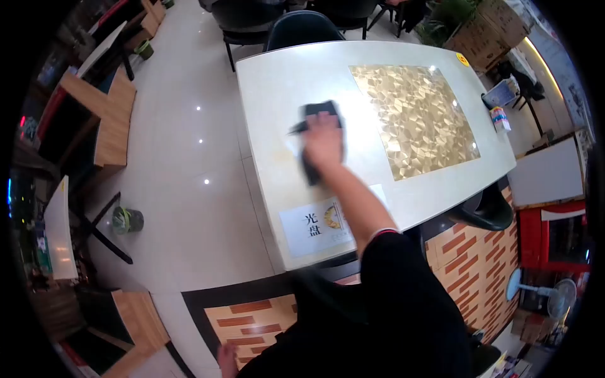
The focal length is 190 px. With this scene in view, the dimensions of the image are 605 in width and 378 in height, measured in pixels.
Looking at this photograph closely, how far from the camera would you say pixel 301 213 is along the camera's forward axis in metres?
0.487

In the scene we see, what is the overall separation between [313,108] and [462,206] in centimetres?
71.2

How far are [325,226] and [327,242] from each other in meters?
0.043

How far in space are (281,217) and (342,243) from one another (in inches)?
6.58

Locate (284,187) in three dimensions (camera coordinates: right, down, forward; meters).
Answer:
(-0.048, -0.012, 0.491)

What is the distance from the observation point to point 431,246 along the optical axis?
4.072 feet

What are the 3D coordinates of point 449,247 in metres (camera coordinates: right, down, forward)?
(1.217, 0.463, 1.232)

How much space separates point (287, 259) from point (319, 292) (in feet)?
0.594

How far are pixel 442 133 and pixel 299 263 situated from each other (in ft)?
2.065

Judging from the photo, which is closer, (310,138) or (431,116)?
(310,138)

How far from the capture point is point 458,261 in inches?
47.54

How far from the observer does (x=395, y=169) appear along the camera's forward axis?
0.502m

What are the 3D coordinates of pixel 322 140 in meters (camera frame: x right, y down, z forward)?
(0.046, -0.129, 0.469)

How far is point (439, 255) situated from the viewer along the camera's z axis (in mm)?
1227

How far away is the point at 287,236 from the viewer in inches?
18.79

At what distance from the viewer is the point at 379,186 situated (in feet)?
1.631

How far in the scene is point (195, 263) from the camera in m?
1.397

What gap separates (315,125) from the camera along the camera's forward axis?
486 mm

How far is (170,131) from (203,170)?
0.427m
